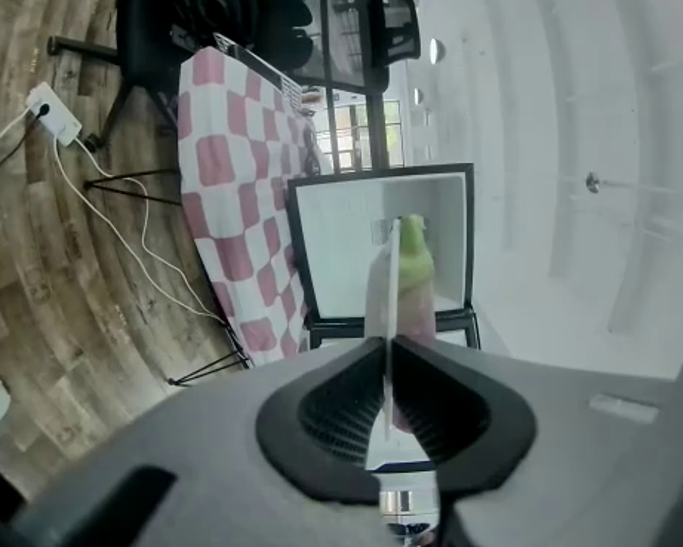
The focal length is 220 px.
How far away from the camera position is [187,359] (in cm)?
104.9

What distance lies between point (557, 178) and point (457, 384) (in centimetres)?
394.7

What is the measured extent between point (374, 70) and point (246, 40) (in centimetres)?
50.1

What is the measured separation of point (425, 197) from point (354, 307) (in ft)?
1.377

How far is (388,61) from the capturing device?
56.8 centimetres

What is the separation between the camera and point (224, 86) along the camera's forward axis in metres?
0.300

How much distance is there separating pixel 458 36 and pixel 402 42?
5016mm

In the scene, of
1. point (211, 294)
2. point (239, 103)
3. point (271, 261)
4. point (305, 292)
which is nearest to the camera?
point (239, 103)

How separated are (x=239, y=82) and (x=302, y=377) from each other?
515 mm

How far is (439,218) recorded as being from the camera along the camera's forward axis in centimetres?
66.2

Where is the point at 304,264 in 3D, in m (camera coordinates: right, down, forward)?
(-0.102, -0.023, 0.617)

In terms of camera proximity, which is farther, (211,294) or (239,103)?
(211,294)

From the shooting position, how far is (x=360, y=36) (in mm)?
533

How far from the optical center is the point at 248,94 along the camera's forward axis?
368 millimetres

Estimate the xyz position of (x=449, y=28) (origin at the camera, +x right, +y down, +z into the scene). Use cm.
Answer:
(209.1, -503.0, 259.6)

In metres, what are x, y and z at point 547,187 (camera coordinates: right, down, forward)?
(3.102, -1.197, 2.361)

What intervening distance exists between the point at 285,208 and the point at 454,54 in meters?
5.406

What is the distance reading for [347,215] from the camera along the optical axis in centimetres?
74.3

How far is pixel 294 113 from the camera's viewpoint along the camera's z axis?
58.7cm

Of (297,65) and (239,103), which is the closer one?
(239,103)

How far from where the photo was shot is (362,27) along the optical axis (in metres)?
0.515

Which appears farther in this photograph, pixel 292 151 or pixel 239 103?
pixel 292 151

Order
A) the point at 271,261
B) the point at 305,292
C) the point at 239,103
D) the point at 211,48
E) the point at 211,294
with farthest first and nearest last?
the point at 211,294
the point at 305,292
the point at 271,261
the point at 239,103
the point at 211,48
